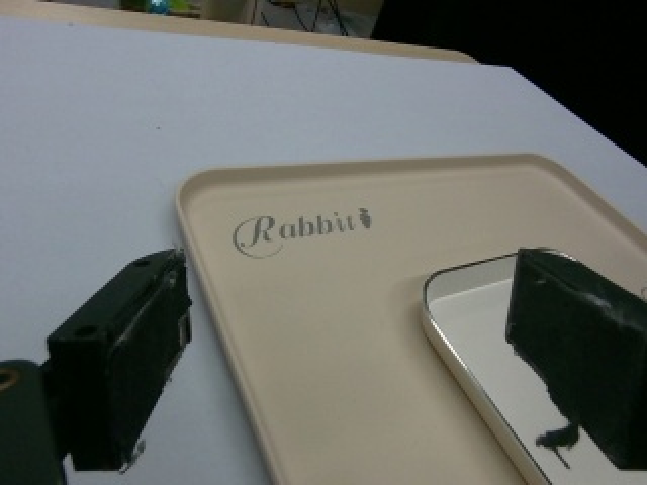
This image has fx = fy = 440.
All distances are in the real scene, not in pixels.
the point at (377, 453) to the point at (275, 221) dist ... 145 millimetres
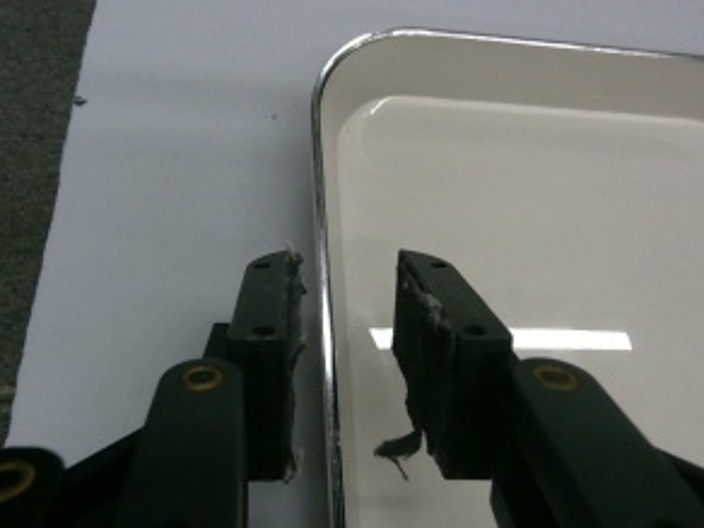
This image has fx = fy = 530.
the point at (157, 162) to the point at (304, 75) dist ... 51 millimetres
